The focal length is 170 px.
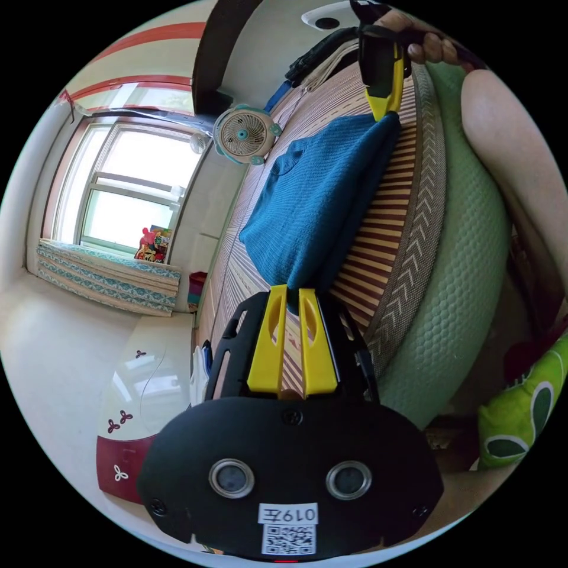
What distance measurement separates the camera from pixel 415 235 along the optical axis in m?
0.14

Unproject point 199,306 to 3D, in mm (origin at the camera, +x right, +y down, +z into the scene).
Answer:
(-1294, 262, 2195)

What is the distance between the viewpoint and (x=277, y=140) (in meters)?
0.74

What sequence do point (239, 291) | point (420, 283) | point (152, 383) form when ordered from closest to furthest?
point (420, 283), point (239, 291), point (152, 383)

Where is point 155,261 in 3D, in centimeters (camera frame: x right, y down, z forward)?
(-189.1, -38.1, 189.3)

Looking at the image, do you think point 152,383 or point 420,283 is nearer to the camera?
point 420,283

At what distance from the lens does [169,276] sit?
1.84 m

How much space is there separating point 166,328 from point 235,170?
2249 millimetres

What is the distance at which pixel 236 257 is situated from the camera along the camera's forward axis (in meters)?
0.73

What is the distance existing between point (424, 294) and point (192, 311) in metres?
2.63

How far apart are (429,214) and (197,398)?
123.5 cm

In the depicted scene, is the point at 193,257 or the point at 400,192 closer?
the point at 400,192

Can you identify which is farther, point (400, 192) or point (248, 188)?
point (248, 188)

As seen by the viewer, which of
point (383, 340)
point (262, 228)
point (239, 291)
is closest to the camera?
point (383, 340)

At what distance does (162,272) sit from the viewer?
5.891 ft

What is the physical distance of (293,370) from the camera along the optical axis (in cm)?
26.3

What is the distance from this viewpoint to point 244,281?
21.47 inches

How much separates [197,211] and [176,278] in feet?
3.02

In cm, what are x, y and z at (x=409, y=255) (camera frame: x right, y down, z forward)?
(13.0, -3.5, 14.8)

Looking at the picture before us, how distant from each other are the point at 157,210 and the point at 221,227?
1.11 metres

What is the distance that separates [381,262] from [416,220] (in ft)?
0.21

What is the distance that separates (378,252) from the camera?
18.3 cm

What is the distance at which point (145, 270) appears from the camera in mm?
1675
